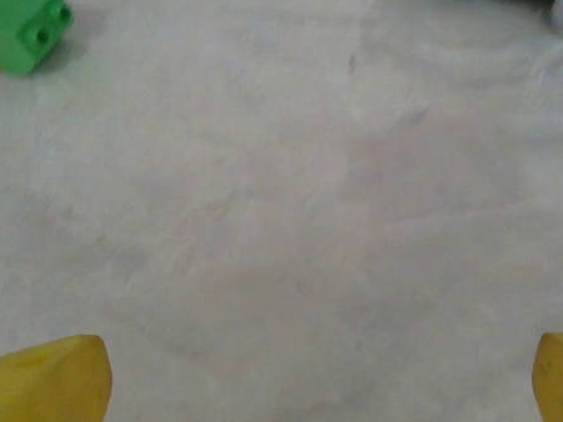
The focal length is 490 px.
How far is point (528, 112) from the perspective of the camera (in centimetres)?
19.5

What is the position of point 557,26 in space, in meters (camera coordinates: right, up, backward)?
(0.128, 0.085, -0.213)

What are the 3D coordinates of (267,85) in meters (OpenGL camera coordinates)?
(-0.006, 0.056, -0.218)

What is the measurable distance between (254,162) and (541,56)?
13.9 cm

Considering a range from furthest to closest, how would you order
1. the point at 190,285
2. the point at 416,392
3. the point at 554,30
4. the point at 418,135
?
the point at 554,30
the point at 418,135
the point at 190,285
the point at 416,392

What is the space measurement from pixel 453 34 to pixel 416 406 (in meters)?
0.167

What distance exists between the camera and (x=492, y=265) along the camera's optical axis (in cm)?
16.5

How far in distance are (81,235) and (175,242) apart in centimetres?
3.7

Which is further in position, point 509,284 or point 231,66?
point 231,66

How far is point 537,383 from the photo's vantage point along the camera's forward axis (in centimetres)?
9.2

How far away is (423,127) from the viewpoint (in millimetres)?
197

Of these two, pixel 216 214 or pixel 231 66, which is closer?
pixel 216 214

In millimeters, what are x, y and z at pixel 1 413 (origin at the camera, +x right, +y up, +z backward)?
(-37, -27, -69)

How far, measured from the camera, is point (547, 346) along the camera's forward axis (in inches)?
3.47

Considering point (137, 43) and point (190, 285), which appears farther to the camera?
point (137, 43)

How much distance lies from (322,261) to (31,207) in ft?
0.382

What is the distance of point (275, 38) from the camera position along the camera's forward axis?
9.22 inches

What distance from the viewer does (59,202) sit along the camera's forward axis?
19.8 cm

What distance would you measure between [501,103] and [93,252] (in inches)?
6.83

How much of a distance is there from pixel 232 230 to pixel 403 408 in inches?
3.27

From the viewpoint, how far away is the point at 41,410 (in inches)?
3.04

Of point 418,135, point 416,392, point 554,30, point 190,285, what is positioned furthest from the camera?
point 554,30

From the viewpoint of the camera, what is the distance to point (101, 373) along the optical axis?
0.097 m
